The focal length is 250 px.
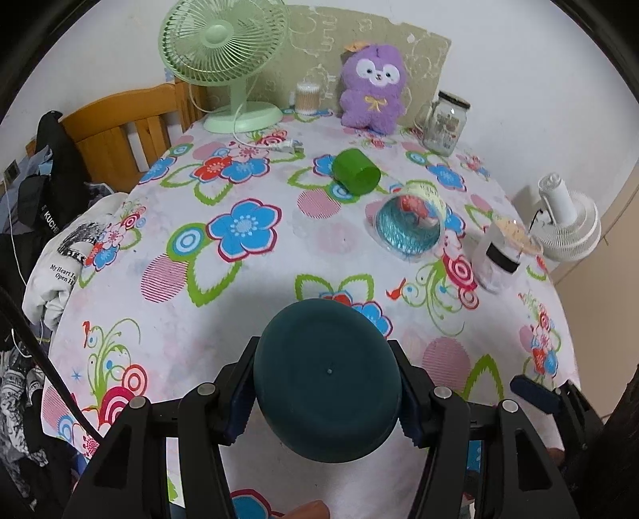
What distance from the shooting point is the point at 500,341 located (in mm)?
216

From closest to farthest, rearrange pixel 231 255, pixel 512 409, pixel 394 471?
pixel 512 409
pixel 394 471
pixel 231 255

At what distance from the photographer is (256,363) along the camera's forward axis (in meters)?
0.086

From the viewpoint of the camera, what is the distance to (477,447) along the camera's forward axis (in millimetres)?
152

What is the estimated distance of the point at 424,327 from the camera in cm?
21.7

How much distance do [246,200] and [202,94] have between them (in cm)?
42.0

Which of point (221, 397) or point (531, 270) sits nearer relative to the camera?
point (221, 397)

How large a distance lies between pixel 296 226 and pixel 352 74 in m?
0.385

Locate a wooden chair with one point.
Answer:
[120,136]

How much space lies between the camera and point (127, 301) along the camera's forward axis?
193 millimetres

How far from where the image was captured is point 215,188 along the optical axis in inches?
11.58

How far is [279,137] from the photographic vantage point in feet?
1.286

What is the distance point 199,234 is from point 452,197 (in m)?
0.377

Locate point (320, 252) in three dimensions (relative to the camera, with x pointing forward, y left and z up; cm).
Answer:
(25.1, 0.2, 2.7)

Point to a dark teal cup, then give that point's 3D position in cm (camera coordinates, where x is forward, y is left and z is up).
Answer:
(328,379), at (7.7, -0.2, -3.4)

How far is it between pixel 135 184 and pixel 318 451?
36.39 inches

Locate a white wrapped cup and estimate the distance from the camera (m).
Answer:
(503, 256), 0.211 m

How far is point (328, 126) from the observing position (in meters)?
0.441

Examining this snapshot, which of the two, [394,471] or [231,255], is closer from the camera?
[394,471]

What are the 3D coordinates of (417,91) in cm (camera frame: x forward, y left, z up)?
(43.4, -23.2, 45.5)

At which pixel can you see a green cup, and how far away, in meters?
[356,172], 0.278 meters
